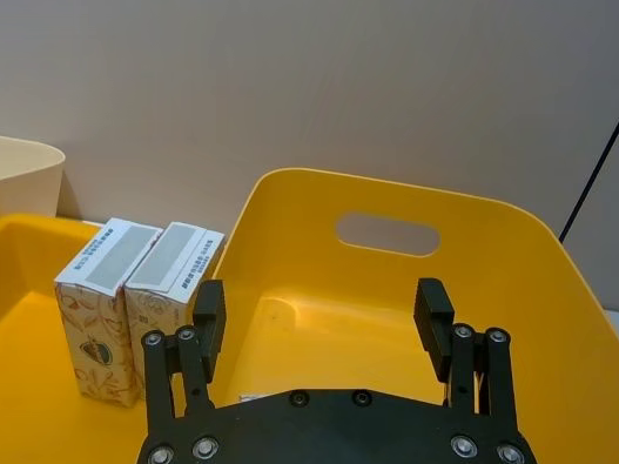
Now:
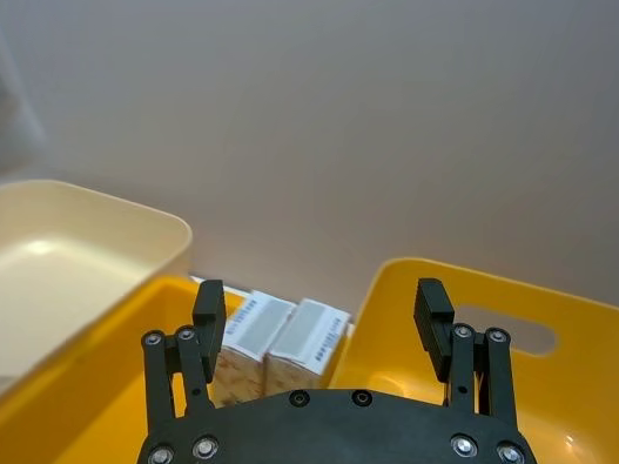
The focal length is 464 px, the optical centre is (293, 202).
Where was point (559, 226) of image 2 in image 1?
[440, 124]
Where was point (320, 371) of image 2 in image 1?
[185, 299]
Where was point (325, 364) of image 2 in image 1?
[193, 291]
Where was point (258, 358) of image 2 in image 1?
[112, 293]
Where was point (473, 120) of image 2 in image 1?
[350, 10]
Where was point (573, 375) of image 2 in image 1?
[454, 272]
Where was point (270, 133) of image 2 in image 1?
[124, 35]
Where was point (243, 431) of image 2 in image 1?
on the gripper
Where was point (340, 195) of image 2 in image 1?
[212, 106]
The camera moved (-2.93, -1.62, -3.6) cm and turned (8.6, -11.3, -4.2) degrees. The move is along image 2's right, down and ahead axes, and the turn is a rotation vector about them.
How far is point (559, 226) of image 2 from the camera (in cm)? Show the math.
In image 1: (440, 124)
Lens distortion: small
Without the rotation = (440, 124) rotated by (-8.6, 11.3, 4.2) degrees = (550, 206)
Disparity in y = 206 - 226 = -20 px
Pixels from centre = 206 - 202 = 4 px
Depth = (focal length * move down - pixels from centre * move ahead) / disparity = (464 * (-1.62) - 4 * (-3.6)) / (-20) = (-751.68 - (-14.4)) / (-20) = -737.28 / (-20) = 36.9 cm
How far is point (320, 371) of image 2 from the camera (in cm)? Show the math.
In image 1: (185, 299)
Lens distortion: small
Without the rotation = (185, 299) rotated by (-8.6, 11.3, 4.2) degrees = (267, 366)
Disparity in x = 267 - 320 = -53 px
Pixels from centre = 267 - 293 = -26 px
Depth = (focal length * move right - pixels from centre * move ahead) / disparity = (464 * (-2.93) - (-26) * (-3.6)) / (-53) = (-1359.52 - 93.6) / (-53) = -1453.12 / (-53) = 27.4 cm
